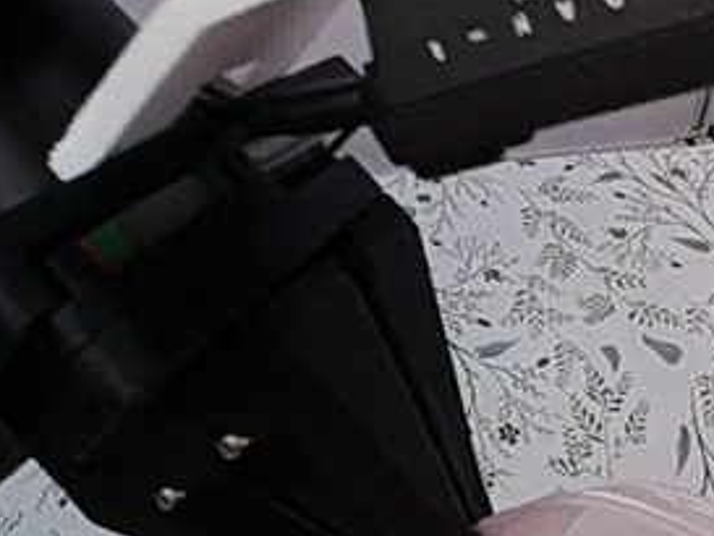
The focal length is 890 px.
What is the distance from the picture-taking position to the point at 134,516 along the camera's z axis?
0.474 feet

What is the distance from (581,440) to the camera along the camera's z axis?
20.73 inches

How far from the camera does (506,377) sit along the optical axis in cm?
56.3

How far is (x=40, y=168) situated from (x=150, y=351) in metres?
0.043

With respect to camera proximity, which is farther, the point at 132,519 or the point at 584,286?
the point at 584,286

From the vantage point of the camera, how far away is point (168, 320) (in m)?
0.105

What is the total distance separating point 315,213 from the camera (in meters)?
0.134

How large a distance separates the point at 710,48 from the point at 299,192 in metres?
0.068

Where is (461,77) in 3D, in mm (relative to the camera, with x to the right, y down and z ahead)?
(11, -21, 94)

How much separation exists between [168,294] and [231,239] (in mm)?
15

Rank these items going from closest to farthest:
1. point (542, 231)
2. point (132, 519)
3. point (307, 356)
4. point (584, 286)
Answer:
point (307, 356)
point (132, 519)
point (584, 286)
point (542, 231)

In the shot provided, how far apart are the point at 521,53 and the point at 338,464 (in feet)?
0.218

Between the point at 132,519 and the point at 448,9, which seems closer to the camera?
the point at 448,9

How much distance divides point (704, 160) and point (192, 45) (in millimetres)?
714

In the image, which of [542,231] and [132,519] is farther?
[542,231]

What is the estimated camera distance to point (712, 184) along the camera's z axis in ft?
2.338

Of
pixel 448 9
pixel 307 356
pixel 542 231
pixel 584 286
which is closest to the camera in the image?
pixel 448 9

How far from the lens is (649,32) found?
0.280ft

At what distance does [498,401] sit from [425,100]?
0.470 meters

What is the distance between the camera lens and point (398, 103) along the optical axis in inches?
3.85

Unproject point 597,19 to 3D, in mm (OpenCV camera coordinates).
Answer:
(25, -25, 87)

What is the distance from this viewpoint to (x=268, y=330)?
0.388 ft

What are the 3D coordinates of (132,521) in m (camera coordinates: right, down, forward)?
(-0.038, 0.043, 0.145)
